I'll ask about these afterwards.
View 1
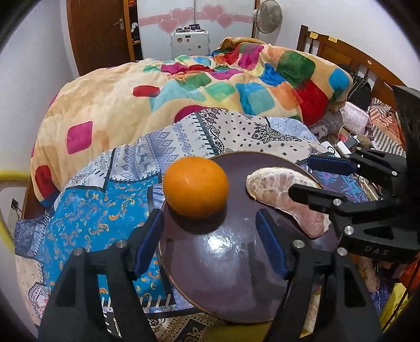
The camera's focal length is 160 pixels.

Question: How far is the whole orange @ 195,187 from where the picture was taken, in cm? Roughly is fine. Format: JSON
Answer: {"estimate_cm": 14}

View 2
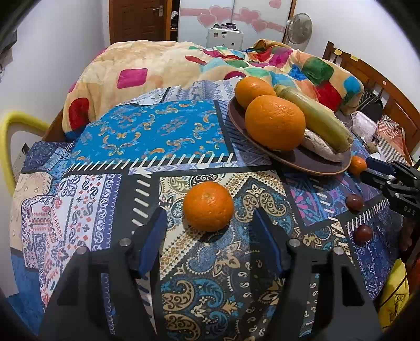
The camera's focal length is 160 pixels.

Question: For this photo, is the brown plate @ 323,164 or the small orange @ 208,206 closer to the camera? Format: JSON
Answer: {"estimate": "small orange"}

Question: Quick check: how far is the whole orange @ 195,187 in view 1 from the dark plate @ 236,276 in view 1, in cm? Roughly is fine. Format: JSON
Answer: {"estimate_cm": 9}

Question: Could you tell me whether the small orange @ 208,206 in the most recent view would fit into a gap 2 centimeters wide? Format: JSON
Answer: {"estimate": false}

